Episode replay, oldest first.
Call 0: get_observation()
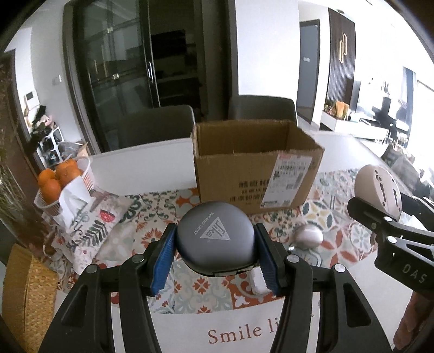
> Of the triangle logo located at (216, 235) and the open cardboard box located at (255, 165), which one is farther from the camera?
the open cardboard box
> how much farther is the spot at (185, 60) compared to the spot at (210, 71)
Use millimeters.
approximately 1093 mm
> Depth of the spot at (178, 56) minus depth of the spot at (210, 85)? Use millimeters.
approximately 940 mm
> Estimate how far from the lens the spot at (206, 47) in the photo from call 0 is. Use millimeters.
approximately 1131 mm
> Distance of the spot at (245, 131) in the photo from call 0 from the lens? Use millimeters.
approximately 369 mm
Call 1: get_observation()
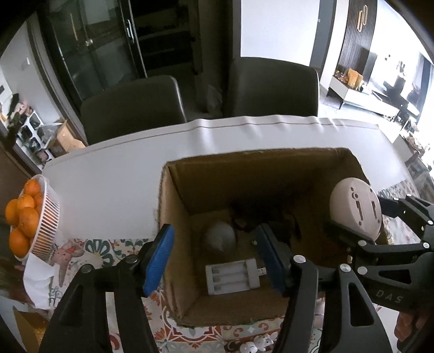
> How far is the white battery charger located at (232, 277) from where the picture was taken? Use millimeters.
approximately 207 mm
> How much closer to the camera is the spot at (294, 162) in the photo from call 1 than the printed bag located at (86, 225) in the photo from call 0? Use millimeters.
85 mm
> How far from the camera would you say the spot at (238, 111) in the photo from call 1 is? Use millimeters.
approximately 584 mm
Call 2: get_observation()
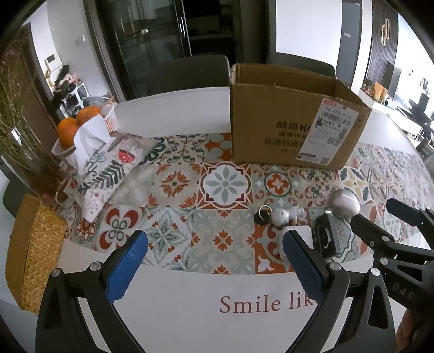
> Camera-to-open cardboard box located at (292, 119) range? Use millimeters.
approximately 210 mm
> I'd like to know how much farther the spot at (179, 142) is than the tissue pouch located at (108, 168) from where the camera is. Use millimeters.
approximately 95 mm
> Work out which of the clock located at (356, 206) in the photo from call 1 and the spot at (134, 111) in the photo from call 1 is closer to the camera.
the clock located at (356, 206) in the photo from call 1
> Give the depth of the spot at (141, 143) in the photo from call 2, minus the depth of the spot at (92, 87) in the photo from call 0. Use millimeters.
-746 mm
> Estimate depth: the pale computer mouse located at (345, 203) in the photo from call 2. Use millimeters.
approximately 211 mm
